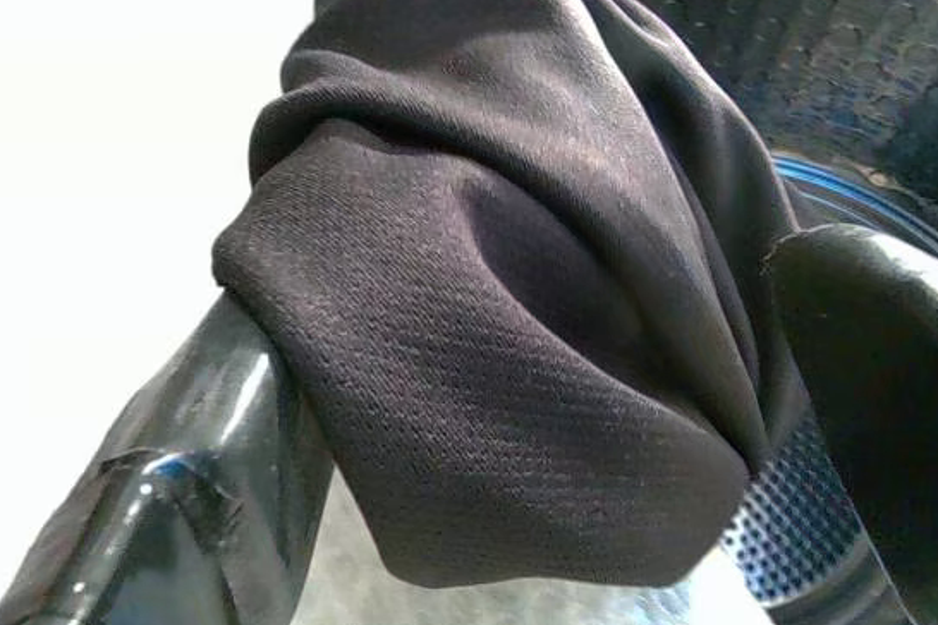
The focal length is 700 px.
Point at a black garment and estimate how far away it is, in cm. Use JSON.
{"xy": [509, 227], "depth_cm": 8.2}
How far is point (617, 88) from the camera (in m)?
0.107
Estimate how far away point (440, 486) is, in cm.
6.8
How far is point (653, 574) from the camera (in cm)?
8.7
